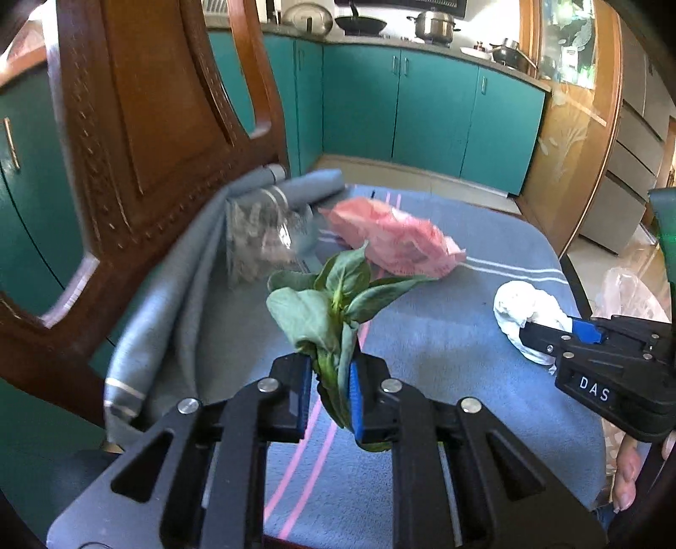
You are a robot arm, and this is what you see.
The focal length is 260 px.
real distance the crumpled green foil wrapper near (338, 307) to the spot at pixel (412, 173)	not visible
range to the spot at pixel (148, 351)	12.3 cm
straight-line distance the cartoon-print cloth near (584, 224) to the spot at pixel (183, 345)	cartoon-print cloth not found
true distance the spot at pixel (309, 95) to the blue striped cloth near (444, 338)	130.1 cm
